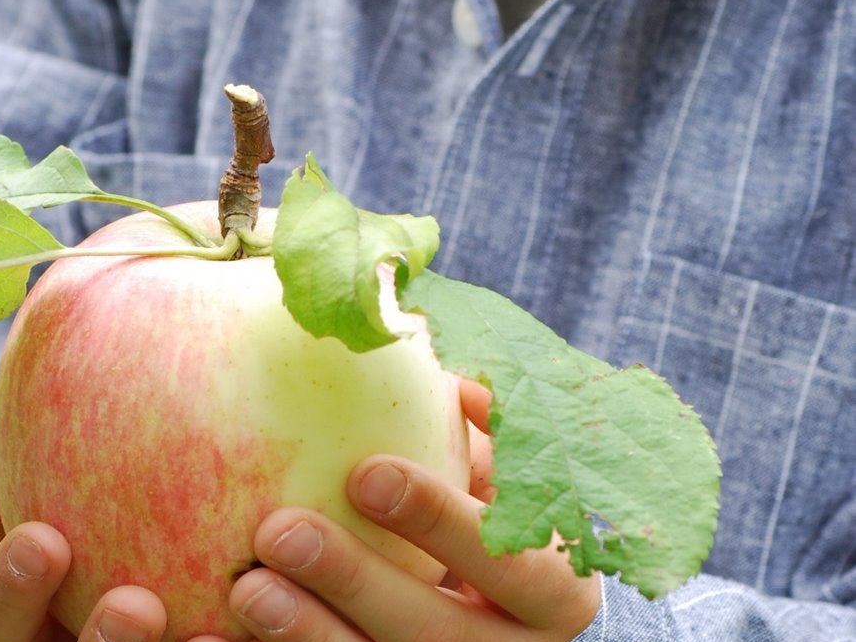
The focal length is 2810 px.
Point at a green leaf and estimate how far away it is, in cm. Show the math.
Position in the image: (578, 444)
Edge pixels: (421, 277), (696, 572)
Apparent size = √((696 - 421)² + (572 - 277)²) = 403 px
True size ≈ 7.7 cm
Depth = focal length · true size / apparent size = 2810 · 7.7 / 403 = 53.7 cm
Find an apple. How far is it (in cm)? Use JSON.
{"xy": [197, 418], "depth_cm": 56.1}
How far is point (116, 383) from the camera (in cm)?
56.6
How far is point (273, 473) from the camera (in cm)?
56.2
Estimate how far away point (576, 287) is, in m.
0.70
